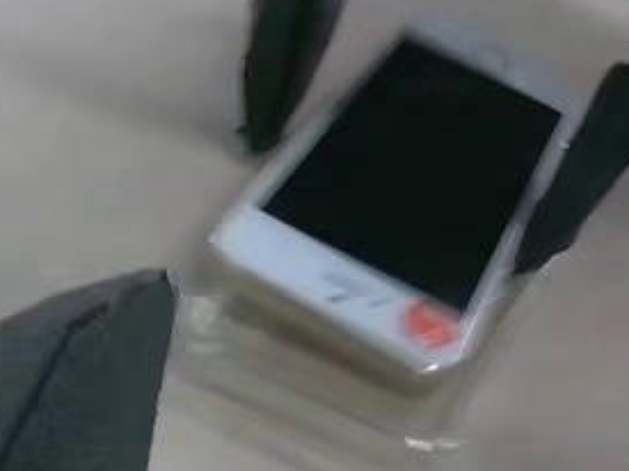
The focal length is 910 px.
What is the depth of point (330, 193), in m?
0.201
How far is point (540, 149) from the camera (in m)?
0.234
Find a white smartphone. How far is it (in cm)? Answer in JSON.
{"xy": [383, 225], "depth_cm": 19.8}
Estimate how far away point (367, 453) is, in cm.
16.7
